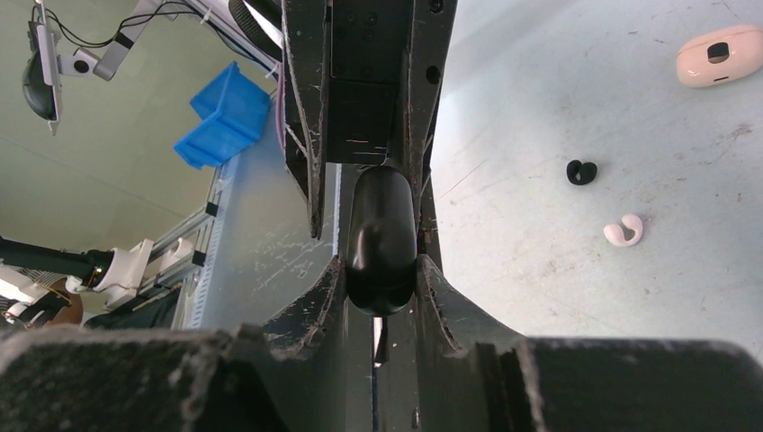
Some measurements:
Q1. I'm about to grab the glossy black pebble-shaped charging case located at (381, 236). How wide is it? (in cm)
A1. 2.4 centimeters

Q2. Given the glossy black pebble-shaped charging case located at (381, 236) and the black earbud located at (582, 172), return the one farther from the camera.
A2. The black earbud is the more distant one.

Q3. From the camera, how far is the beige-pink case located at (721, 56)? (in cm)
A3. It's 29.5 centimeters away.

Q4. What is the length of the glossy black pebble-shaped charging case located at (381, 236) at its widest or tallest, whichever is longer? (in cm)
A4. 5.4 centimeters end to end.

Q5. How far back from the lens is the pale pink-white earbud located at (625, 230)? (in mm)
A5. Somewhere near 303 millimeters.

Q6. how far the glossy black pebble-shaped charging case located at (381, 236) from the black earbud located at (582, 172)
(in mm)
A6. 279 millimeters

